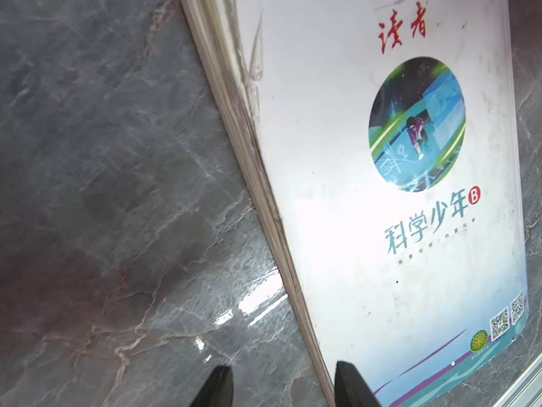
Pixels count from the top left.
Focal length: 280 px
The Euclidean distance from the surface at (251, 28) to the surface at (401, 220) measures 12.2 cm.
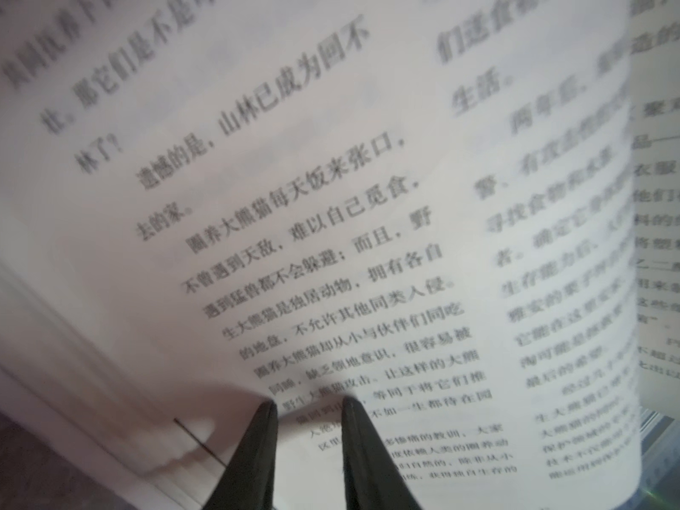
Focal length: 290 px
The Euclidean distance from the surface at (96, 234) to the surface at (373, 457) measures 8.2 cm.
